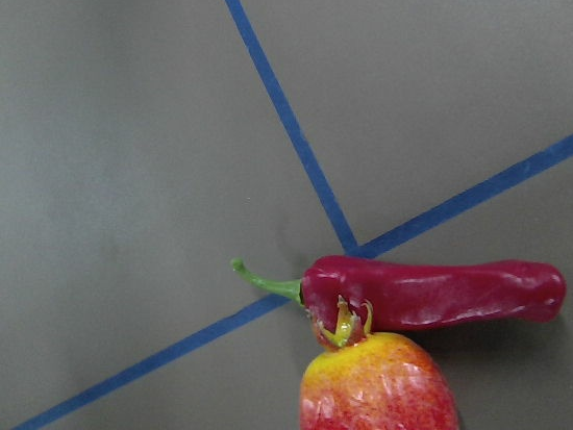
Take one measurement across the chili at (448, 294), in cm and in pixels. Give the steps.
Actual size ≈ 14.3 cm
Edge pixels: (268, 291), (564, 297)
Size in pixels = √((564 − 268)² + (297 − 291)²) = 296 px
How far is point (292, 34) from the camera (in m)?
0.28
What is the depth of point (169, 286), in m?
0.29
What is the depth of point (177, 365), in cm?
28.4
